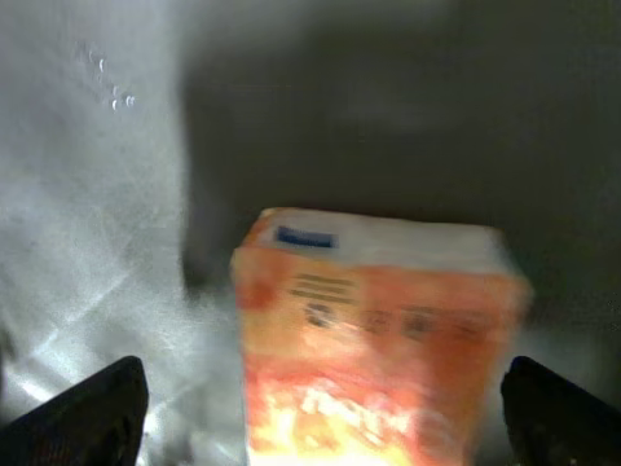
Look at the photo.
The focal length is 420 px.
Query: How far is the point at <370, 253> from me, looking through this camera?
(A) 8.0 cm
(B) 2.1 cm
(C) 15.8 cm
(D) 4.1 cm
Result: A
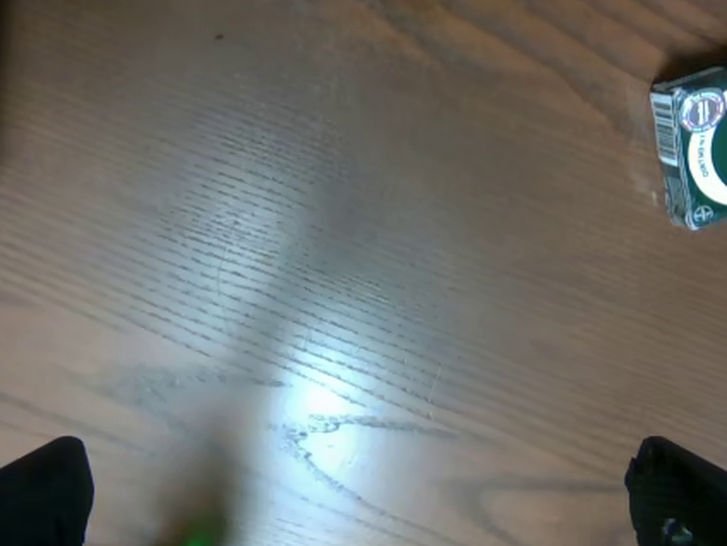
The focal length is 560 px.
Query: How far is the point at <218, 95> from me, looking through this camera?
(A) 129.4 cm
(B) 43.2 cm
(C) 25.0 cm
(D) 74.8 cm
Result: C
